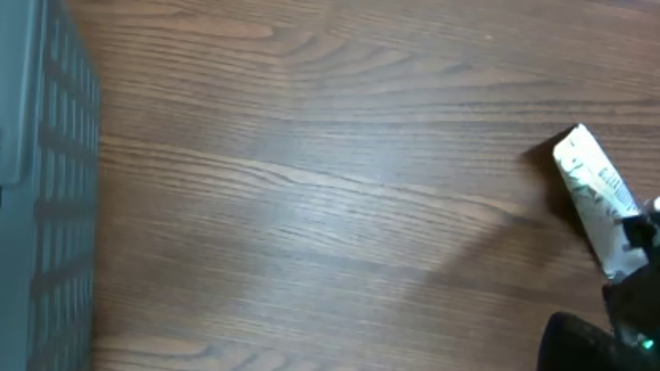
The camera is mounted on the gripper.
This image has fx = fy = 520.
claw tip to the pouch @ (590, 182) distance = 44.7 centimeters
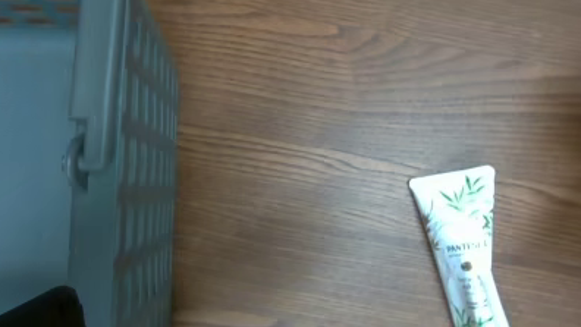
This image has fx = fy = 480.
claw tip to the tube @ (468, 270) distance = 35.5 centimeters
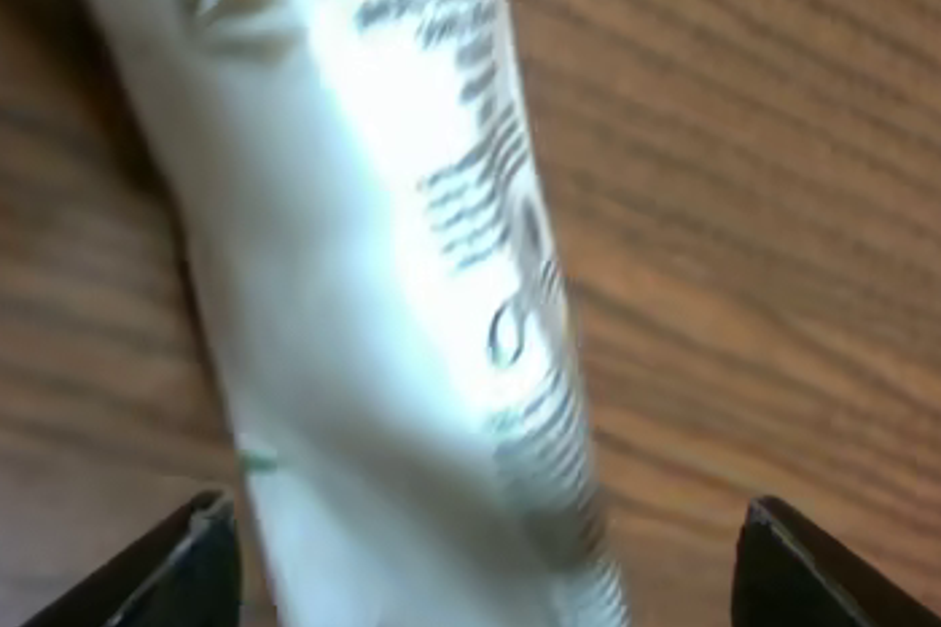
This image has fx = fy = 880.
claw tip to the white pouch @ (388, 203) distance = 3.9 centimeters
